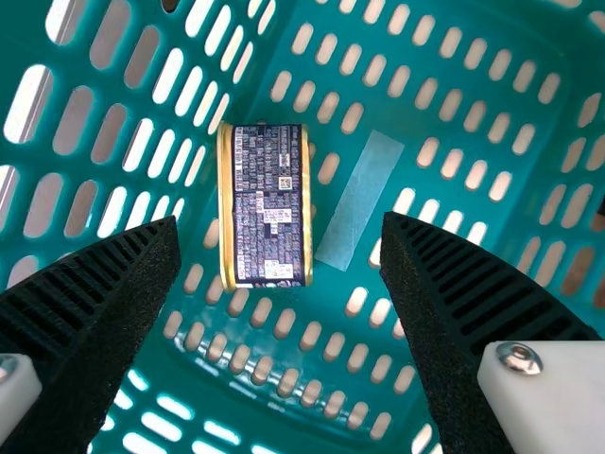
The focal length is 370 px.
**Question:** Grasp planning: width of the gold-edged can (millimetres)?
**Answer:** 51

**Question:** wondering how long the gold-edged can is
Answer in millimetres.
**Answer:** 92

